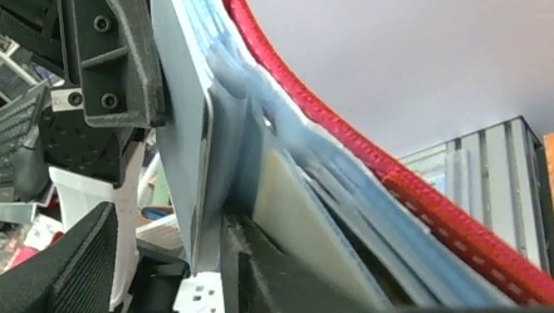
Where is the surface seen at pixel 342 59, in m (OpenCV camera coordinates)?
(0.076, -0.117, 0.667)

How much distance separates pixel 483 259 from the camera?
0.09 metres

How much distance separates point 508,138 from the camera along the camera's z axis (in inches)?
26.29

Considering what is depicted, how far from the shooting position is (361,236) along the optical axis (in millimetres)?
92

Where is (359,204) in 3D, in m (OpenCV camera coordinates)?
(0.013, 0.008, 0.091)

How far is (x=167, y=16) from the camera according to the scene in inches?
4.67

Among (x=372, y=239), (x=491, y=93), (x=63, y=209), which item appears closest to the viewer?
(x=372, y=239)

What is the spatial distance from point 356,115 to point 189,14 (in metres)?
0.63

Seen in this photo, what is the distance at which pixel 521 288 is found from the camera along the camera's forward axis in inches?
3.41

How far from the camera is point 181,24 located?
0.342ft

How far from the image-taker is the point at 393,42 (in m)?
0.64

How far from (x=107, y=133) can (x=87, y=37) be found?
0.13 meters

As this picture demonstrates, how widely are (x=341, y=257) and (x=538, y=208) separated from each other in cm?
54.9

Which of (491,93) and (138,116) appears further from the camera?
(491,93)

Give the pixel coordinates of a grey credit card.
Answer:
(185, 123)

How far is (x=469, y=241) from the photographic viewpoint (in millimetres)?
88

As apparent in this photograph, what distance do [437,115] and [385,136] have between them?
0.236ft

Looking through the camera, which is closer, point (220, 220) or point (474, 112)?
point (220, 220)
